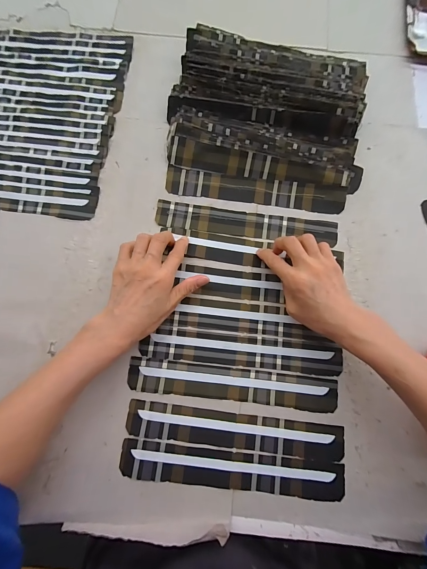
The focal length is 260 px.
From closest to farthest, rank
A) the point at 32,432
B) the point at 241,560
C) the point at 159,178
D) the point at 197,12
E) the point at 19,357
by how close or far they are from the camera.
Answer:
the point at 32,432
the point at 241,560
the point at 19,357
the point at 159,178
the point at 197,12

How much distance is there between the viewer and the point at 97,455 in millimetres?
301

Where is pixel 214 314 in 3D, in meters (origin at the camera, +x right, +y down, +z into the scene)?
(0.001, 0.040, 0.342)

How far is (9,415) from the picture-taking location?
0.773ft

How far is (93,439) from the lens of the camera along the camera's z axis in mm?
306

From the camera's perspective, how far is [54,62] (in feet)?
1.398

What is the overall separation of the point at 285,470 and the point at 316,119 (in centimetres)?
47.0

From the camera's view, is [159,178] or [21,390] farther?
[159,178]

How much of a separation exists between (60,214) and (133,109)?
0.678 ft

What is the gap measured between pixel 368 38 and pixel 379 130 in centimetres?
18.0

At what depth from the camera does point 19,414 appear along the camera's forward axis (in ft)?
0.781

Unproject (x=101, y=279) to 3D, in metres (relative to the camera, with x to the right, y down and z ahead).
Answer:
(-0.153, -0.007, 0.351)

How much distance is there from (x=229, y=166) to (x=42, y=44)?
39.2 centimetres

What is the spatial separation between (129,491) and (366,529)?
0.270m

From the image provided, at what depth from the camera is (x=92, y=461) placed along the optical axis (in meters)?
0.299

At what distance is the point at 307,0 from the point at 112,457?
77.9 centimetres

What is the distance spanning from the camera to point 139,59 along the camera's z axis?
0.433 metres

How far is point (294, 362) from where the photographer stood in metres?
0.332

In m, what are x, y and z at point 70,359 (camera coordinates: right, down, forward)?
(-0.146, 0.077, 0.262)

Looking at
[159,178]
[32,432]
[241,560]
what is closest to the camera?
[32,432]

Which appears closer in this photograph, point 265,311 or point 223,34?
point 265,311

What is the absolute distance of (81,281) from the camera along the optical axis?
0.349 m
